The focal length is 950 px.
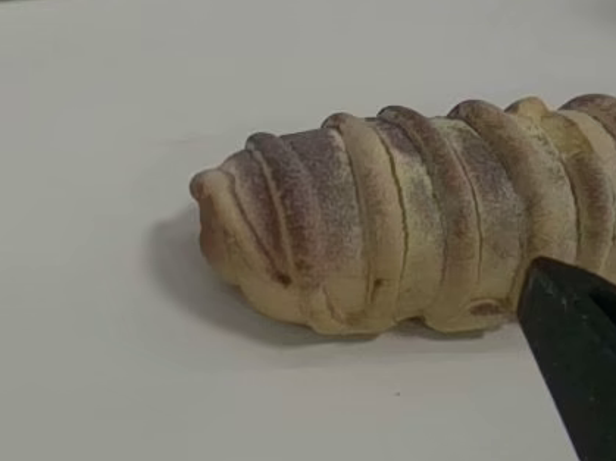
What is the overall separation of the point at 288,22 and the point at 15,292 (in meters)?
0.196

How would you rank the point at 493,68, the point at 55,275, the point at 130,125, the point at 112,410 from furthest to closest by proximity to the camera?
the point at 493,68
the point at 130,125
the point at 55,275
the point at 112,410

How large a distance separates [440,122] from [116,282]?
9.9cm

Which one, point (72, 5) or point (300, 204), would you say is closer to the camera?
point (300, 204)

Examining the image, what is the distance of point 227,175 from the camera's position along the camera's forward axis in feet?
0.836

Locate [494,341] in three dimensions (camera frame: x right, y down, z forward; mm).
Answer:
(48, 30, 268)

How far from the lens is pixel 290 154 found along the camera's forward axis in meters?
0.249

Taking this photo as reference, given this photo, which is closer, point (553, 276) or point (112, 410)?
point (553, 276)

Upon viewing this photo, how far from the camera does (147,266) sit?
0.281 m

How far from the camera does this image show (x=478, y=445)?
24.0cm

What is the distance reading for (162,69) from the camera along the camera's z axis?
37.6 centimetres

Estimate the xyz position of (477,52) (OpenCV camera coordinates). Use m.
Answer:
(0.063, -0.069, 0.404)

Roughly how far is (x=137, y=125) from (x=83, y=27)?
8.3cm

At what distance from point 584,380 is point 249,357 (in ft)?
0.490

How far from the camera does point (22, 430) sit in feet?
0.742

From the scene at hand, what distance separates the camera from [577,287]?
121 millimetres

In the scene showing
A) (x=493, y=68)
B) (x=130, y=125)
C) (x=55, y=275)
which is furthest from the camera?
(x=493, y=68)

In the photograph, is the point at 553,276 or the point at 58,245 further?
the point at 58,245

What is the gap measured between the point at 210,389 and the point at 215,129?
0.418ft

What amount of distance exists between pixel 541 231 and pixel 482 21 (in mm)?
200

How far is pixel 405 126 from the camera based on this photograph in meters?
0.262

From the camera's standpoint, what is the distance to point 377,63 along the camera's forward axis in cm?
39.1

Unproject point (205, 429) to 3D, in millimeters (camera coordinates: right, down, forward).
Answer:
(-26, 49, 233)
